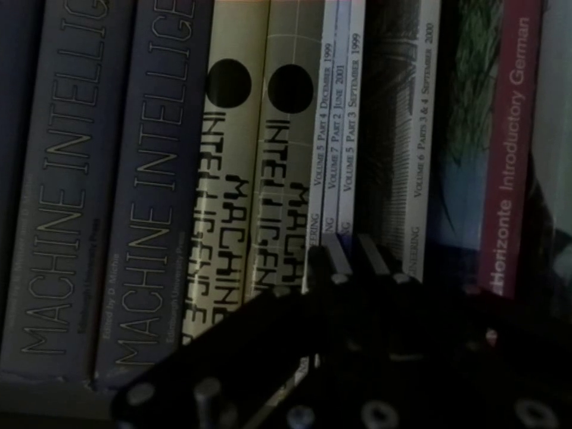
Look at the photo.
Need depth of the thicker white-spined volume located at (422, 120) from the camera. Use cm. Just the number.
16.7
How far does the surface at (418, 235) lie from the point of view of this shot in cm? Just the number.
16.6
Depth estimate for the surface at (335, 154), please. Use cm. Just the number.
16.4
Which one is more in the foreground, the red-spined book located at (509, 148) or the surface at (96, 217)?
red-spined book located at (509, 148)
